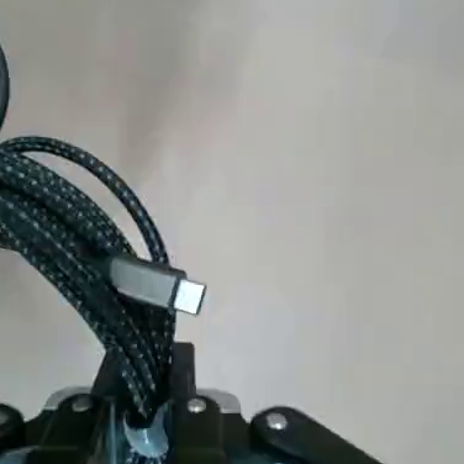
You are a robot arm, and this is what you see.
the silver-tipped plug at <158, 280> size along longest axis:
2.5 centimetres.
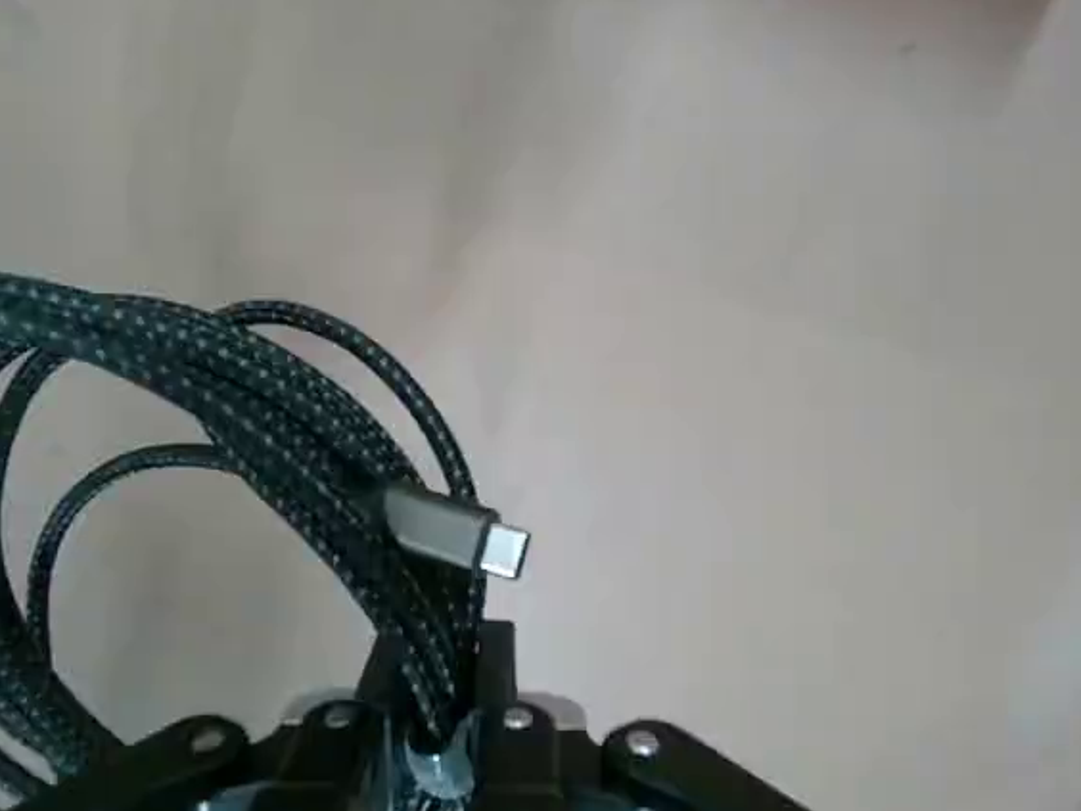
the silver plug at <455, 532> size along longest axis:
2.5 centimetres.
